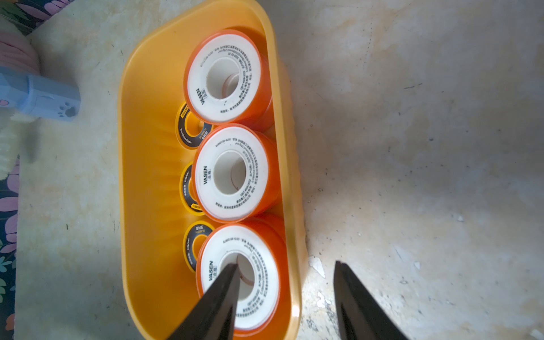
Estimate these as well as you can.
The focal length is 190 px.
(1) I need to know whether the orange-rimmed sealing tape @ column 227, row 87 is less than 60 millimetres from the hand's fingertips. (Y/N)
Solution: N.
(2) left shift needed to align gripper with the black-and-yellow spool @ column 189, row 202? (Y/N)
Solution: Y.
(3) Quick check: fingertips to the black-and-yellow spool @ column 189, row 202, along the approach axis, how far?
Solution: 3.8 inches.
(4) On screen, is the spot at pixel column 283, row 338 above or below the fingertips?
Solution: Below.
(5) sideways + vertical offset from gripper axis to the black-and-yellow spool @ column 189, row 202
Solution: 3.7 inches left; 1.2 inches down.
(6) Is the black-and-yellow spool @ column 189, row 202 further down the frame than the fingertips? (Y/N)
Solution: N.
